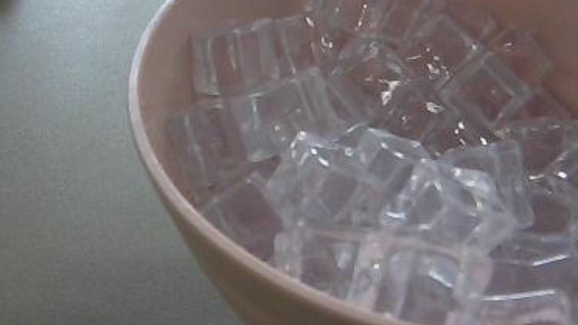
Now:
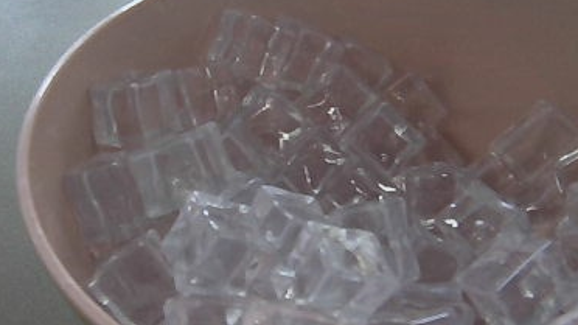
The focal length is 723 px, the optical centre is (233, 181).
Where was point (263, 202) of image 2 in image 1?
[368, 146]
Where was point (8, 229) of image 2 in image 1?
[101, 184]
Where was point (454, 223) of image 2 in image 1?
[564, 175]
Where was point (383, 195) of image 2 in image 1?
[490, 144]
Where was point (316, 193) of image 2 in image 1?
[419, 142]
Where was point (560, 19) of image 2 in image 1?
out of view
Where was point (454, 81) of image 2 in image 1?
[560, 34]
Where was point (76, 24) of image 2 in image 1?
out of view
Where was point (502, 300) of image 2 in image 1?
out of view
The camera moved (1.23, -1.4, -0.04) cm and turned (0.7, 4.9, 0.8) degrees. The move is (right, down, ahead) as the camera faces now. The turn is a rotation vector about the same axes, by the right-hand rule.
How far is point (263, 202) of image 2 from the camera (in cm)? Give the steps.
Same point in image 1: (368, 146)
Lens distortion: small
Corrected for the turn = (368, 146) rotated by (-0.7, -4.9, -0.8) degrees = (304, 154)
Shift in y = 154 - 202 = -48 px
Pixels from centre = 154 - 181 = -27 px
Depth = (focal length * move down - pixels from centre * move ahead) / shift = (723 * (-1.4) - (-27) * (-0.04)) / (-48) = (-1012.2 - 1.08) / (-48) = -1013.28 / (-48) = 21.1 cm
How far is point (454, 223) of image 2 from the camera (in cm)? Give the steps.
Same point in image 1: (564, 175)
Lens distortion: small
Corrected for the turn = (564, 175) rotated by (-0.7, -4.9, -0.8) degrees = (492, 180)
Shift in y = 180 - 223 = -43 px
Pixels from centre = 180 - 181 = -1 px
Depth = (focal length * move down - pixels from centre * move ahead) / shift = (723 * (-1.4) - (-1) * (-0.04)) / (-43) = (-1012.2 - 0.04) / (-43) = -1012.24 / (-43) = 23.5 cm
